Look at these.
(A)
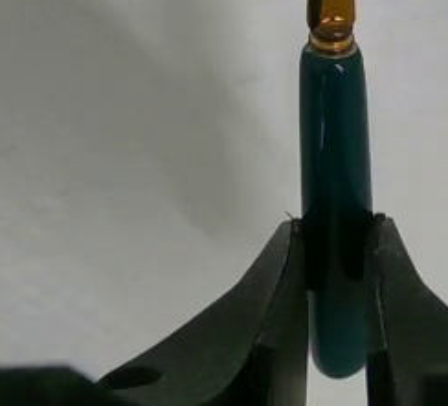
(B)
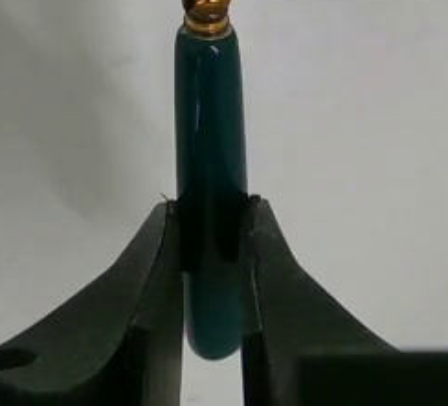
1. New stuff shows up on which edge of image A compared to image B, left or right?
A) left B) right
A
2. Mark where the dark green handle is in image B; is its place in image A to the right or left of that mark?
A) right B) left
A
